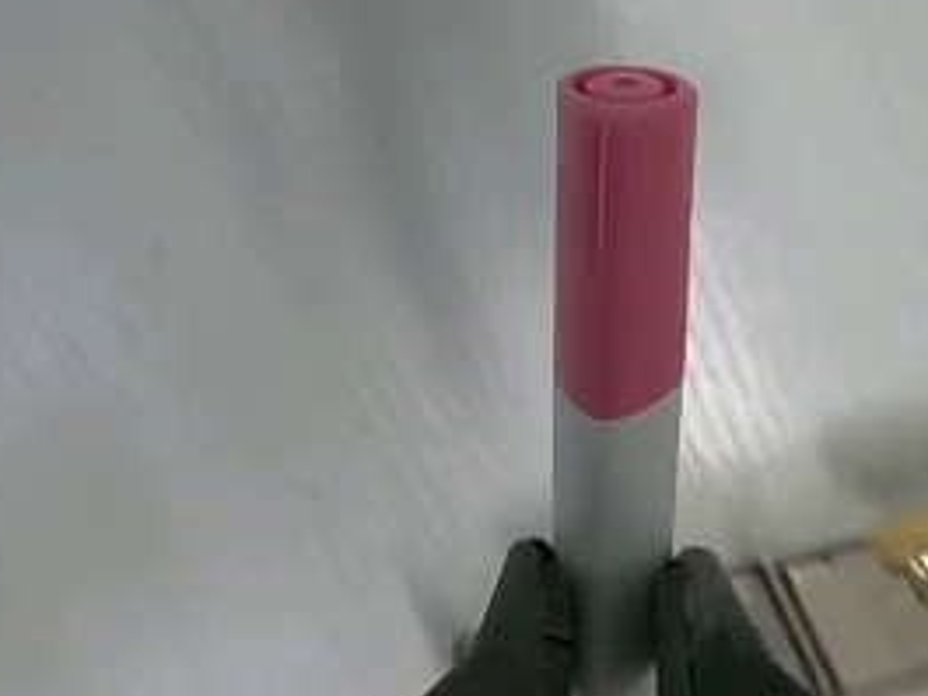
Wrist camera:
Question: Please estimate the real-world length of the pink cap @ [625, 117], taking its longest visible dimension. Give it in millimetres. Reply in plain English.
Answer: I make the pink cap @ [625, 117] about 32 millimeters.

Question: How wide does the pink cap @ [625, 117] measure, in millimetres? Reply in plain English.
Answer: 12 millimeters

